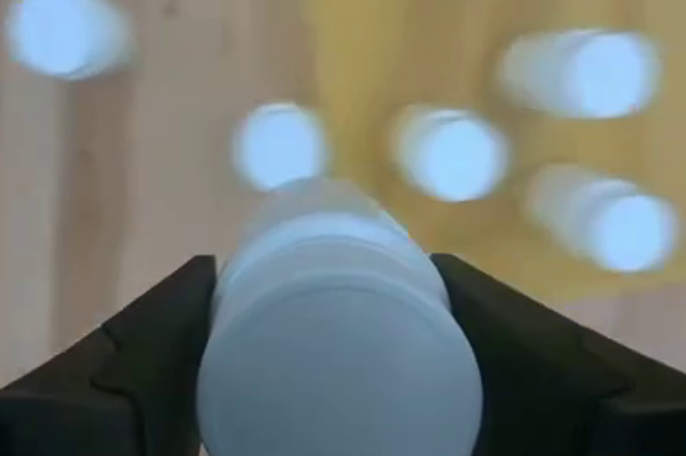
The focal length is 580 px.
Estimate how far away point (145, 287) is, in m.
0.333
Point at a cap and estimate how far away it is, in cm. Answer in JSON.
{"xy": [278, 139], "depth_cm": 24.6}
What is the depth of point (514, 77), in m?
0.290
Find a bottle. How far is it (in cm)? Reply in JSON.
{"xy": [343, 390], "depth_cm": 7.2}
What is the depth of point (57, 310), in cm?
33.6
